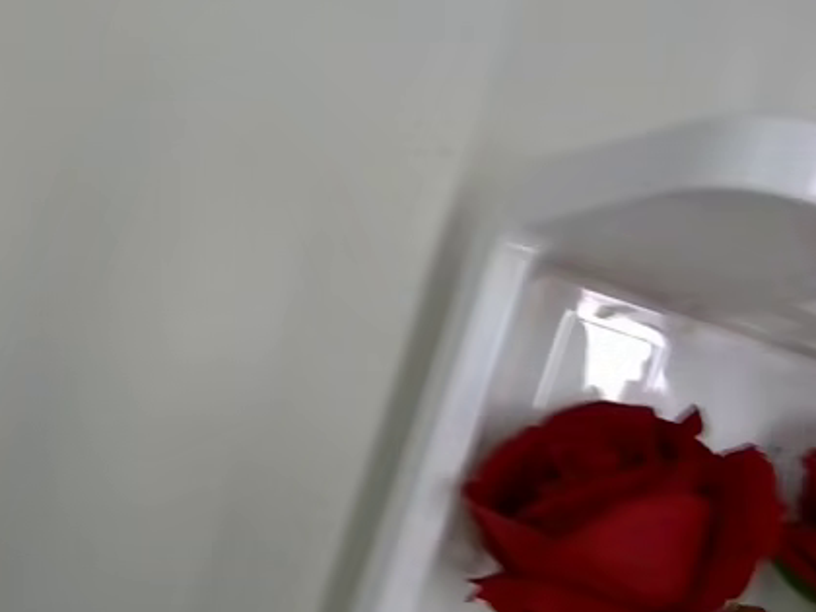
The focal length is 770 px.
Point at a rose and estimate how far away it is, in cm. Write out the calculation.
Pixel: (620, 543)
Endpoints: (494, 446), (731, 599)
Apparent size = sqrt((731 - 494)**2 + (599 - 446)**2) = 282 px
Physical size ~ 7.5 cm
Distance = focal length * physical size / apparent size = 770 * 7.5 / 282 = 20.5 cm
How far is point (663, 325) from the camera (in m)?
0.249
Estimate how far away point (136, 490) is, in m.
0.269
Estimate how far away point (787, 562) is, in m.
0.244
